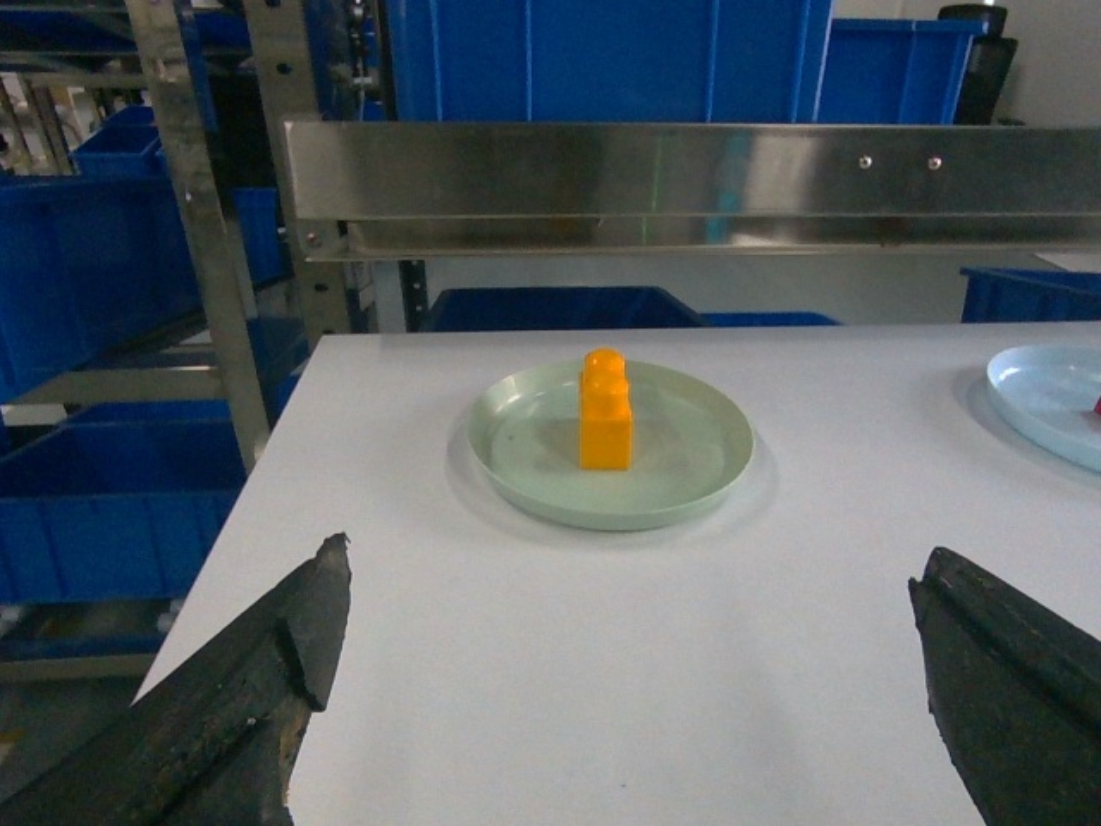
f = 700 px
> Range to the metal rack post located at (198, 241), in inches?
25.0
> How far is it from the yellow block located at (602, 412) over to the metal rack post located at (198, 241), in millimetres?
460
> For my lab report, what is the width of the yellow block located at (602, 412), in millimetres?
29
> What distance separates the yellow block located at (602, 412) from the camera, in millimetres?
394
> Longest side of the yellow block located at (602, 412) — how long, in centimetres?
7.4
